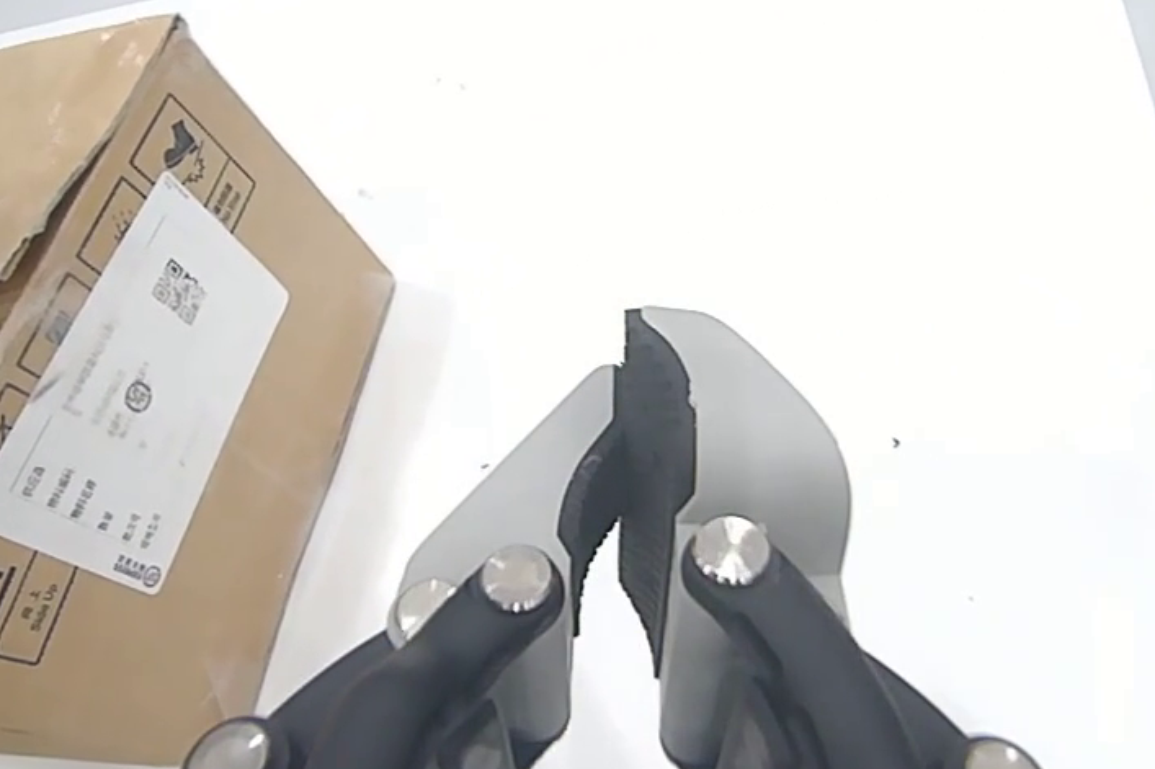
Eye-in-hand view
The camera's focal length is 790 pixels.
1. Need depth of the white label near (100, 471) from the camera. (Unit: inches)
9.8 in
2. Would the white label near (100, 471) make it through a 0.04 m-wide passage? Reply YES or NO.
NO
